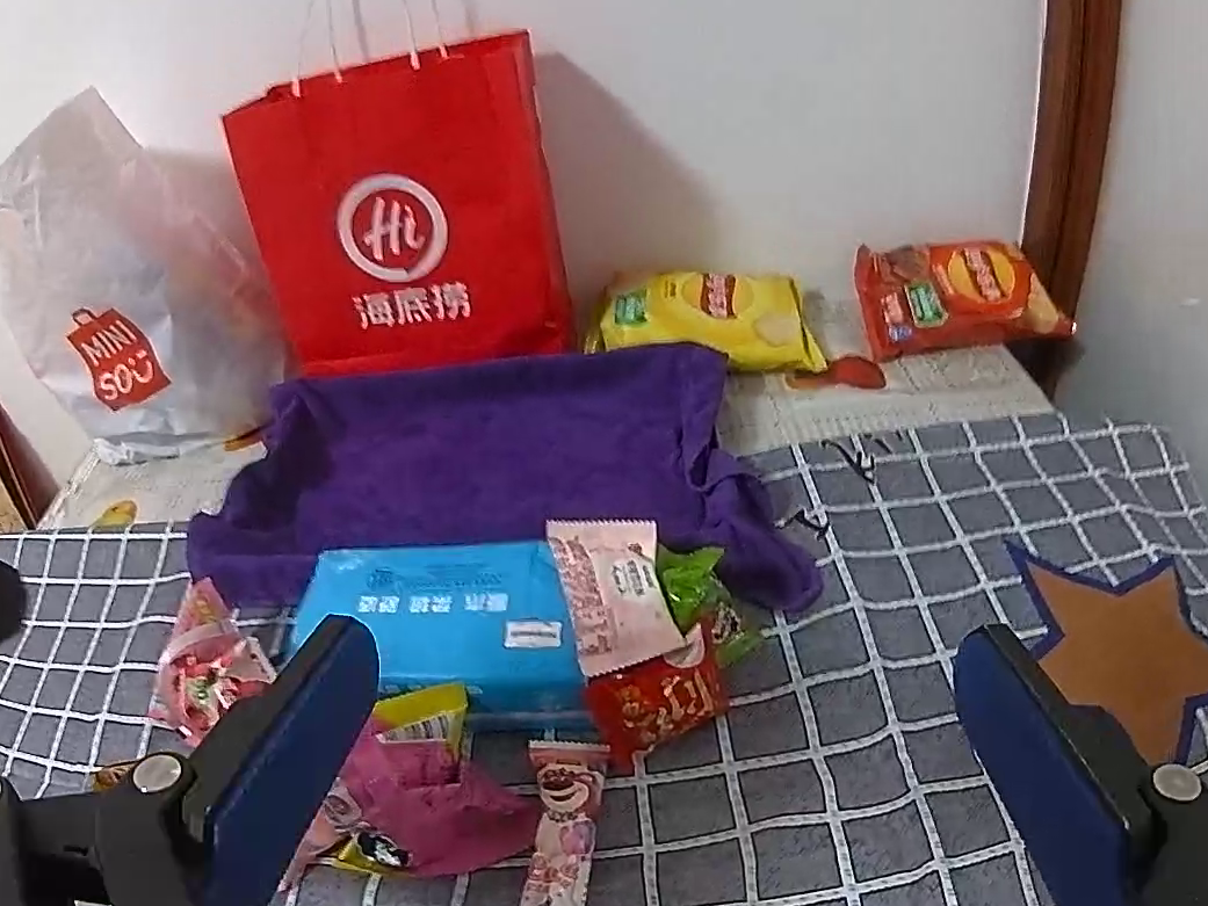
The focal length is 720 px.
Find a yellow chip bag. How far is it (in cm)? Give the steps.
Pixel: (750, 319)
Opposite edges: (599, 314), (806, 326)
Apparent span = √((806 - 599)² + (326 - 314)²) = 207 px
True span ≈ 16.8 cm
Depth = focal length · true span / apparent span = 720 · 16.8 / 207 = 58.4 cm
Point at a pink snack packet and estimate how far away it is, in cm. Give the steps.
Pixel: (607, 559)
Opposite edges: (567, 600), (656, 577)
Apparent span = √((656 - 567)² + (600 - 577)²) = 92 px
True span ≈ 4.3 cm
Depth = focal length · true span / apparent span = 720 · 4.3 / 92 = 33.7 cm
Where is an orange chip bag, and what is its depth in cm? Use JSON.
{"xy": [924, 298], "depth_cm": 58.5}
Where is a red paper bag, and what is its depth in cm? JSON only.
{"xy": [395, 188], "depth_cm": 46.3}
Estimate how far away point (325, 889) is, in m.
0.252
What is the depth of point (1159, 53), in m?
0.418
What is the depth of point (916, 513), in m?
0.434
